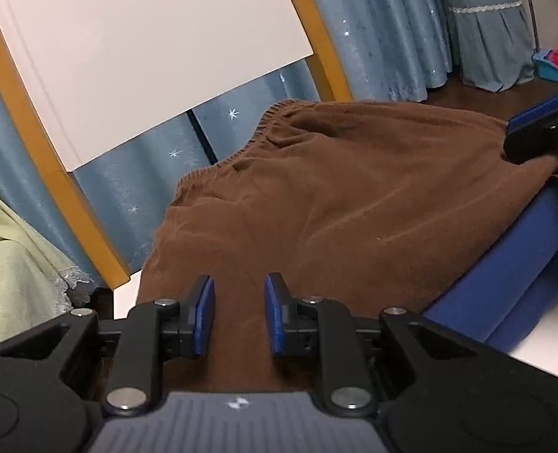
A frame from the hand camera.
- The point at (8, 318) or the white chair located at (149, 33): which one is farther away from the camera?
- the point at (8, 318)
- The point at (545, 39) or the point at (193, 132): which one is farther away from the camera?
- the point at (545, 39)
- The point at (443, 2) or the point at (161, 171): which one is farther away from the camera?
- the point at (443, 2)
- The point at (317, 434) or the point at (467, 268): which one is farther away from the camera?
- the point at (467, 268)
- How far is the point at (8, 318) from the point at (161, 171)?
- 662 millimeters
